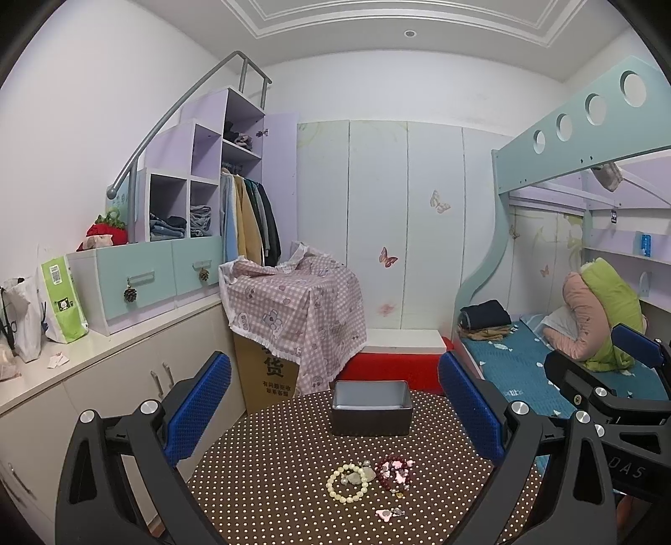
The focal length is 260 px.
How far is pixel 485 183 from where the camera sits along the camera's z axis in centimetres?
150.1

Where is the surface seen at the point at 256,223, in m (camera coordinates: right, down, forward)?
(-0.469, -0.336, 1.445)

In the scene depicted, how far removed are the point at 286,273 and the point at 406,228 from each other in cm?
84.1

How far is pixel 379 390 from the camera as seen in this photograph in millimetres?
462

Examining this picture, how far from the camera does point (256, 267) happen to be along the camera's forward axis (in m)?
1.300

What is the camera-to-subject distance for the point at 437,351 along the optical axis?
1460mm

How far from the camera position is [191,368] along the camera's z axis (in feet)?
2.991

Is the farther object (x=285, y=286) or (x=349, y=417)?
(x=285, y=286)

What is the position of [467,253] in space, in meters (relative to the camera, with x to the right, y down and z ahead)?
(0.904, -0.190, 1.620)

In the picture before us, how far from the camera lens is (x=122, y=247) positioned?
67.1 cm

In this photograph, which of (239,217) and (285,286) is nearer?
(285,286)

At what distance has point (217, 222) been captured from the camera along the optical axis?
4.179 feet

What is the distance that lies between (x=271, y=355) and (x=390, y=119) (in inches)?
66.97

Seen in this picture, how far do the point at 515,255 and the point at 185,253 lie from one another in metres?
2.023

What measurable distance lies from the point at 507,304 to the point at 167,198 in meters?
2.230

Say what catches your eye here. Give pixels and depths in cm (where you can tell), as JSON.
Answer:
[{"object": "cream bead bracelet", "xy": [347, 481]}, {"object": "round table", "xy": [293, 481], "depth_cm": 30.8}, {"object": "rectangular grey metal tin", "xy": [371, 412], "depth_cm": 40.3}, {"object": "dark red bead bracelet", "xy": [392, 471]}]

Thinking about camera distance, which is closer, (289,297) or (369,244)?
(289,297)

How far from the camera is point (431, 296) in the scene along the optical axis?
1729 mm
